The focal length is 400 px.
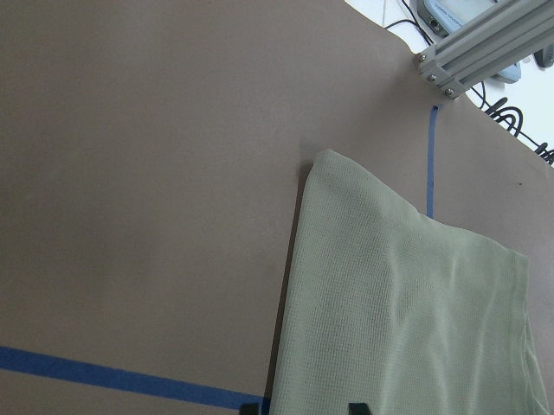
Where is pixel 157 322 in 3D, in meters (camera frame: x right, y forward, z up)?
(-0.070, 0.237, -0.067)

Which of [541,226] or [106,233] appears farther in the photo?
[541,226]

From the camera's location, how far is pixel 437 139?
461 mm

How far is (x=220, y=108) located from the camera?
1.001 feet

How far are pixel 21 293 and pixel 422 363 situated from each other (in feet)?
1.000

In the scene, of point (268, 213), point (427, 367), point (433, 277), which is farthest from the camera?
point (433, 277)

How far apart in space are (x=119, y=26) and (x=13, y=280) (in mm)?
180

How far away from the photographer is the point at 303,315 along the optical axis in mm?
292

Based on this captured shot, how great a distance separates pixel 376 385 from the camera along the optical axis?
0.309 m

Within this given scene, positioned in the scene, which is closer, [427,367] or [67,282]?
[67,282]

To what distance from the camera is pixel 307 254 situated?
31.1 cm

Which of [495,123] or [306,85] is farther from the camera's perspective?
[495,123]

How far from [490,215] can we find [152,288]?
1.340ft

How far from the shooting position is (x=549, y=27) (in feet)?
1.262

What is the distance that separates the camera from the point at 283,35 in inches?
14.43

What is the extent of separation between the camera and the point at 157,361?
0.231m

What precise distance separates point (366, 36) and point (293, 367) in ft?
1.144

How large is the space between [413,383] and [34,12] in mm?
383

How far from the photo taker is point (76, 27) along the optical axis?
26.0 centimetres

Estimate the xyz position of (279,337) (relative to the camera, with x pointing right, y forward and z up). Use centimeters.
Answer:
(0.1, 27.9, -8.9)

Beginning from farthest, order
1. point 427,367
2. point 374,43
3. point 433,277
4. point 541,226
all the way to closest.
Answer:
point 541,226 > point 374,43 > point 433,277 > point 427,367

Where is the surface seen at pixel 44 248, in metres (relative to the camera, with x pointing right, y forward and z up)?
(-0.125, 0.215, -0.021)

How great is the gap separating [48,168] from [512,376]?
458 millimetres
